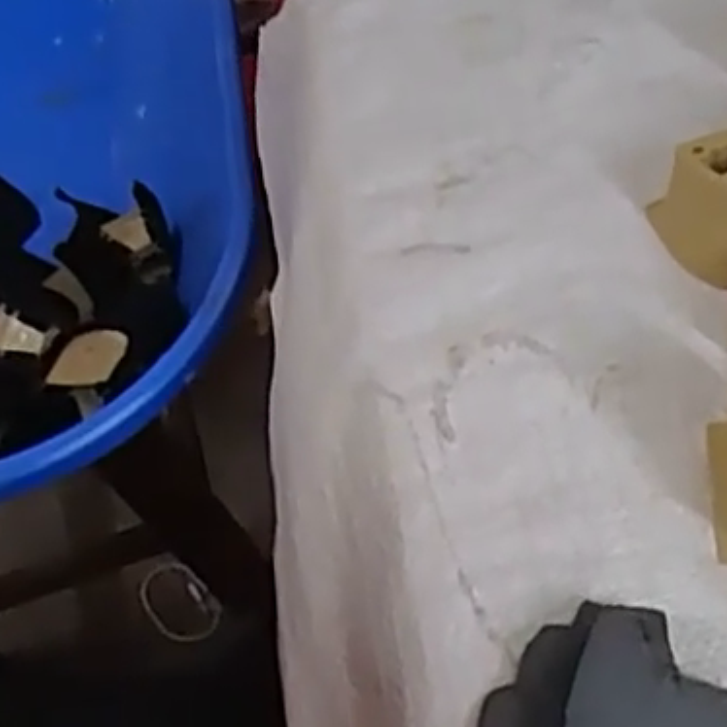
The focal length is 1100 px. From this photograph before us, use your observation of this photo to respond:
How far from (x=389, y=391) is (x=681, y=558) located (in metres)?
0.10

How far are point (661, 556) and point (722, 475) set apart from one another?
0.03 m

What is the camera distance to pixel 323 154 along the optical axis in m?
0.41

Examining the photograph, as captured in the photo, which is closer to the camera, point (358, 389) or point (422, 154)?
point (358, 389)

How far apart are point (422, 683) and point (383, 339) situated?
0.11m

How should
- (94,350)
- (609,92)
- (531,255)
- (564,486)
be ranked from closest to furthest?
(564,486) < (531,255) < (609,92) < (94,350)

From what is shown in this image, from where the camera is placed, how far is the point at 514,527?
33.2cm

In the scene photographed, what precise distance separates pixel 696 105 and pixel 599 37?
0.05 m

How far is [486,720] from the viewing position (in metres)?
0.30

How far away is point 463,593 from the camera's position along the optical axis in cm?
32.3

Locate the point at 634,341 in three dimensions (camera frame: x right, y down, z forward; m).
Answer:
(0.090, -0.007, 0.357)

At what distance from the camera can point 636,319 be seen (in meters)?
0.36

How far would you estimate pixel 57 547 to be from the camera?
923 mm

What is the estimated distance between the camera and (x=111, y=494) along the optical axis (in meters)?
0.90

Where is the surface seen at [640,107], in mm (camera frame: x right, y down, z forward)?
(108, -99, 410)

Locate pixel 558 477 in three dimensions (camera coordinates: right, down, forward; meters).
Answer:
(0.060, 0.034, 0.337)

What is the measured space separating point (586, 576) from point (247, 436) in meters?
0.79

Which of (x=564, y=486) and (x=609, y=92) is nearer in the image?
(x=564, y=486)

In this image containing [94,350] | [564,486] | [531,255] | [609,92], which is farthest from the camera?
[94,350]

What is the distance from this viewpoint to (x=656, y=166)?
0.39 meters

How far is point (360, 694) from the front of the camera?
0.34 m

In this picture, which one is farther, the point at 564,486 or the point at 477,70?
the point at 477,70
